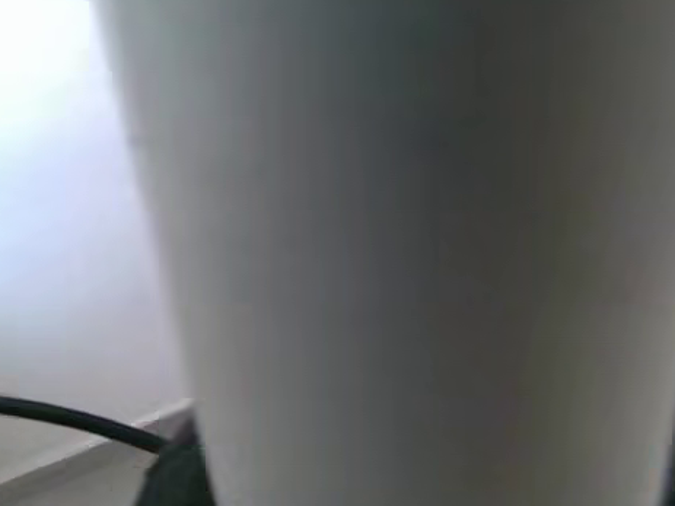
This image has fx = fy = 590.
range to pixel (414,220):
45 mm
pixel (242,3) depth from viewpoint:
44 mm
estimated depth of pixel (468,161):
43 mm
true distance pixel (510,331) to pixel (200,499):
40 mm
